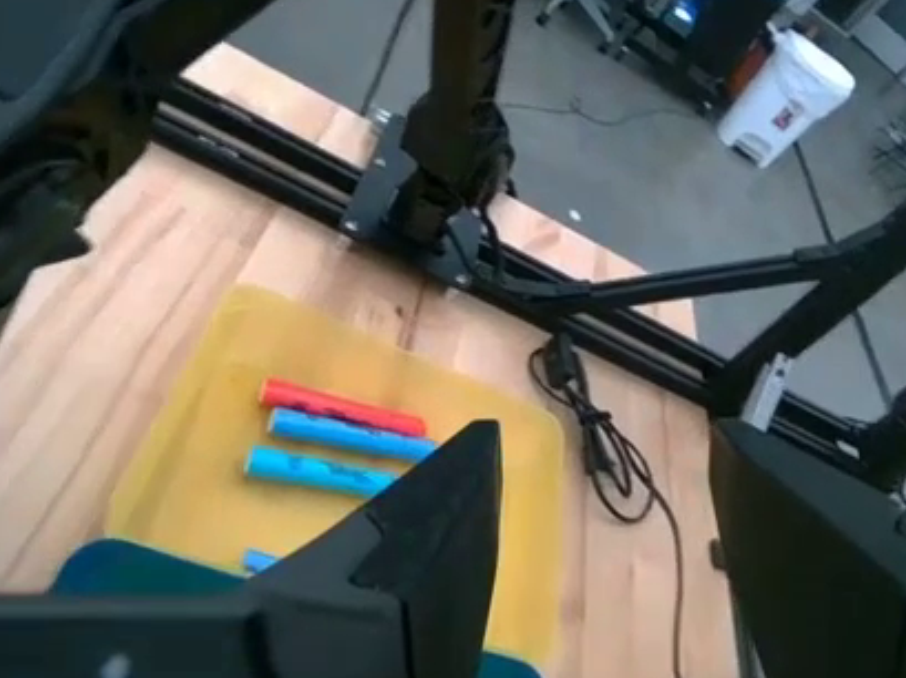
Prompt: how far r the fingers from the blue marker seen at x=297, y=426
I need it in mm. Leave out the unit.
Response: 413

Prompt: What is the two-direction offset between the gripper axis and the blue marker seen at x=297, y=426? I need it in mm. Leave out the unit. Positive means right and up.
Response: -178, -168

